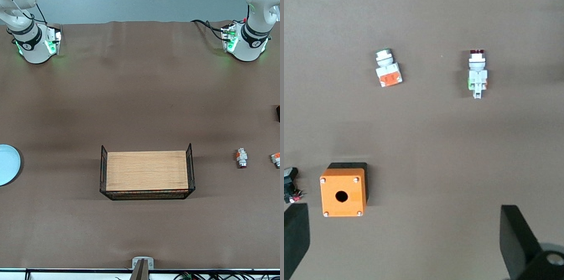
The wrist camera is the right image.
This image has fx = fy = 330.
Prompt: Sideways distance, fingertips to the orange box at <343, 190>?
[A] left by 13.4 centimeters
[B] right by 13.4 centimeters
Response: A

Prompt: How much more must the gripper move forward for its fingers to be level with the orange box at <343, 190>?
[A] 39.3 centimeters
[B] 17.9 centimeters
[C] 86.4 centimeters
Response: A

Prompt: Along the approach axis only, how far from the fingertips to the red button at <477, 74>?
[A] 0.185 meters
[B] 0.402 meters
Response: B

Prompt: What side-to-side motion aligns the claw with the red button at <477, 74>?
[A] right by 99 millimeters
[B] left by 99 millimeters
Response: A

